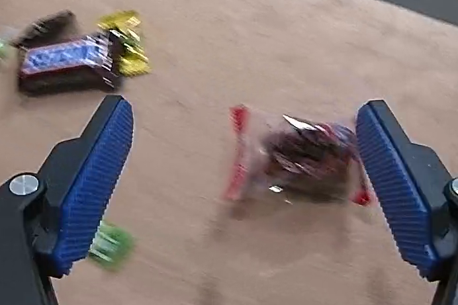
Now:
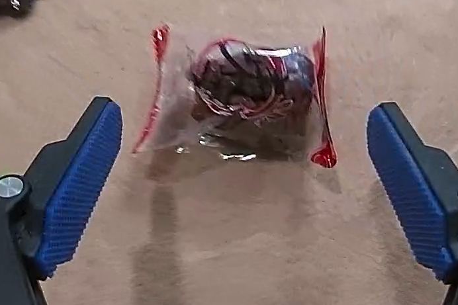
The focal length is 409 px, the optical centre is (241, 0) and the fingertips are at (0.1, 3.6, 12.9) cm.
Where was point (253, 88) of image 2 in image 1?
[314, 152]
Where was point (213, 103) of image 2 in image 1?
[285, 163]
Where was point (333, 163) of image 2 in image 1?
[367, 202]
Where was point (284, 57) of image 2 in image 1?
[333, 129]
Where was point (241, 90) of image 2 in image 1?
[306, 154]
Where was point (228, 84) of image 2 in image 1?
[296, 150]
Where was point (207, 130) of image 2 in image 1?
[276, 181]
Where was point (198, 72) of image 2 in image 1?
[275, 141]
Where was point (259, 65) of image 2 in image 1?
[317, 135]
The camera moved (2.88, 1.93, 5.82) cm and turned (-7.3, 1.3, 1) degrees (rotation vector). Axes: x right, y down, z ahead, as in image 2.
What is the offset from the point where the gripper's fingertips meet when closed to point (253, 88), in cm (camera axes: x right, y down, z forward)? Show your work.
Same point in image 1: (314, 152)
Lens distortion: too large to triangulate
Depth: about 13.6 cm
Right of the camera = (x - centre x) * depth / focal length = (253 - 241) * 13.6 / 409 = 0.4 cm
Down from the camera = (y - centre y) * depth / focal length = (88 - 0) * 13.6 / 409 = 2.9 cm
Offset = (right, down, depth) - fingertips = (0.4, 2.9, 13.6) - (0.1, 3.6, 12.9) = (0.3, -0.7, 0.7) cm
Is that point where the fingertips would close? maybe
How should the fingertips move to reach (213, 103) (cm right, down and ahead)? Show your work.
Same point in image 1: (285, 163)
Lens distortion: too large to triangulate
Depth: about 13.8 cm
Right of the camera = (x - centre x) * depth / focal length = (213 - 241) * 13.8 / 409 = -0.9 cm
Down from the camera = (y - centre y) * depth / focal length = (103 - 0) * 13.8 / 409 = 3.5 cm
Offset = (right, down, depth) - fingertips = (-0.9, 3.5, 13.8) - (0.1, 3.6, 12.9) = (-1.0, -0.1, 0.9) cm
Is that point where the fingertips would close? maybe
